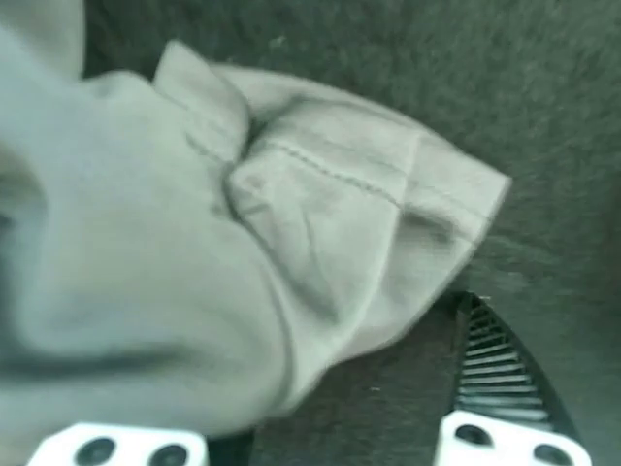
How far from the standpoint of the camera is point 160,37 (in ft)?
0.386

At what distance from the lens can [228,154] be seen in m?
0.125

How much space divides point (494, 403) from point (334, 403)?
7.3 cm

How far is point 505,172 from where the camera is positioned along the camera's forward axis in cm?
11.8

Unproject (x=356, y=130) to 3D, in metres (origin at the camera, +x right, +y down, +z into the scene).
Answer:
(0.014, -0.027, 0.123)

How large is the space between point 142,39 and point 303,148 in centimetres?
5.3

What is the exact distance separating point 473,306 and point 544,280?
0.022 meters

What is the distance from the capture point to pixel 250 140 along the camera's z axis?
0.421 ft

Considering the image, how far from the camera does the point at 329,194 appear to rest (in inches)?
4.82

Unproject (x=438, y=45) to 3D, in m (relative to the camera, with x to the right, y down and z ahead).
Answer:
(0.032, -0.044, 0.109)

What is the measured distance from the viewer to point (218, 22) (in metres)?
0.110

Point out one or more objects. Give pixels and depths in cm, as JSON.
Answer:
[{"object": "grey shirt", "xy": [290, 214], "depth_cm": 12.4}]

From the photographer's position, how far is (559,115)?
4.42 inches

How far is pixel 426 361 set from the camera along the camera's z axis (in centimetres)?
15.5
